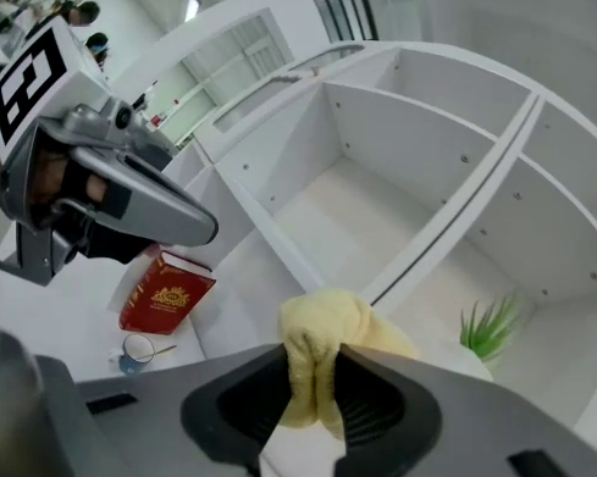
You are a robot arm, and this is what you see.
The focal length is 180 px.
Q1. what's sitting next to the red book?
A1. a small mug with a spoon or stick in it is next to the red book.

Q2. The cloth at (322, 336) vs the spot at (182, 300): is the first one nearer the camera? (Y/N)
A2. Y

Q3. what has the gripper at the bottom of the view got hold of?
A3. it's pinching a soft, pale yellow cloth between its black fingers.

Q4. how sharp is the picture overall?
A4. a bit soft and blurry

